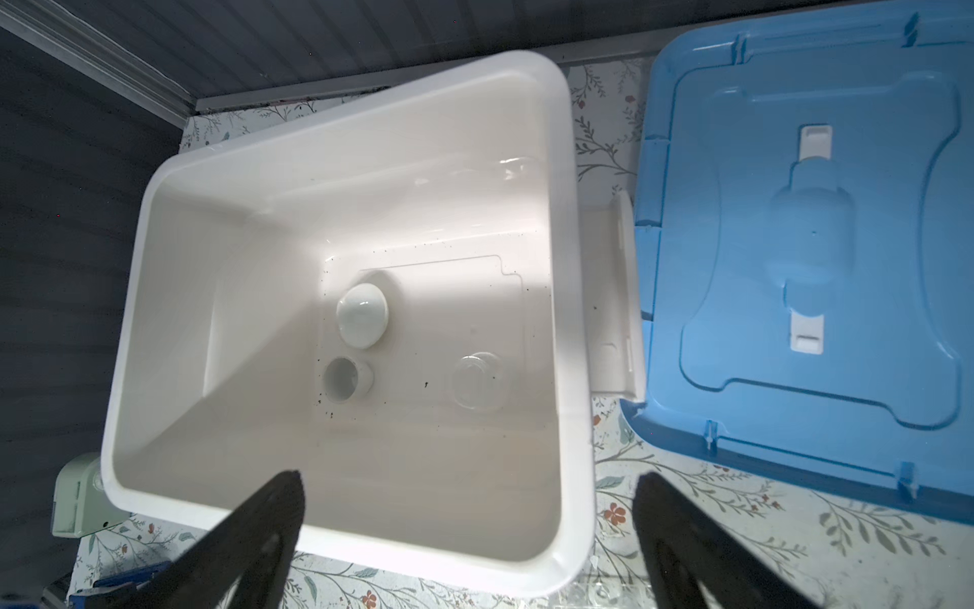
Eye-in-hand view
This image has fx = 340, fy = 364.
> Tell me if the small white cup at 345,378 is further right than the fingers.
No.
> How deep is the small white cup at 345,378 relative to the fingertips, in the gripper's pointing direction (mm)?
212
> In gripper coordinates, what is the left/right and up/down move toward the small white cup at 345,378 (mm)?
left 121 / down 136
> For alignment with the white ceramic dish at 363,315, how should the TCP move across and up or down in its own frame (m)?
left 0.108 / down 0.092
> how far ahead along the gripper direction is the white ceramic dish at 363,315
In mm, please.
254
